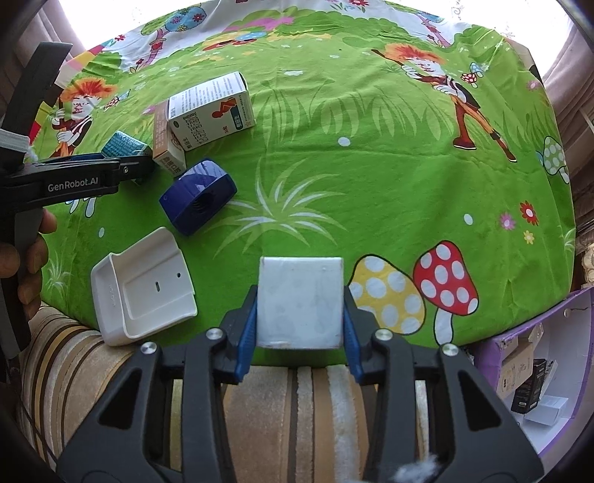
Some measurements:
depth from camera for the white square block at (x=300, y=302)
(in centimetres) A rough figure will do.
10
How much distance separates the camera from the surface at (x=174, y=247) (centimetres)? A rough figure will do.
14
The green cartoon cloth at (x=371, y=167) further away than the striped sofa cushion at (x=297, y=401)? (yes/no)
yes
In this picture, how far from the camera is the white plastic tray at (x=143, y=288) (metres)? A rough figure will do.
0.13
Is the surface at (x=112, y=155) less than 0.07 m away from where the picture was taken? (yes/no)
no
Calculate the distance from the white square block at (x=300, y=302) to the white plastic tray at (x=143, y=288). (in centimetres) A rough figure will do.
12
